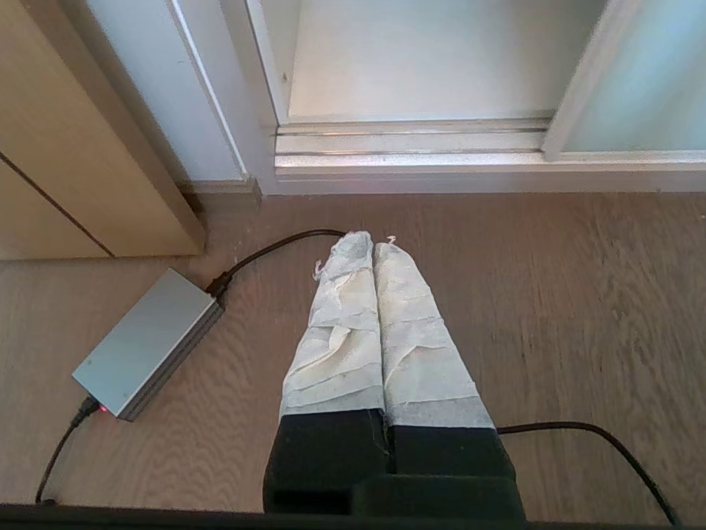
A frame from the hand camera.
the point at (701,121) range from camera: 708 millimetres
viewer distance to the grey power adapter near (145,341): 672 millimetres
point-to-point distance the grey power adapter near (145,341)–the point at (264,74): 436 millimetres
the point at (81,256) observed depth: 768 millimetres
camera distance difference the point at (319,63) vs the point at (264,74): 159 millimetres
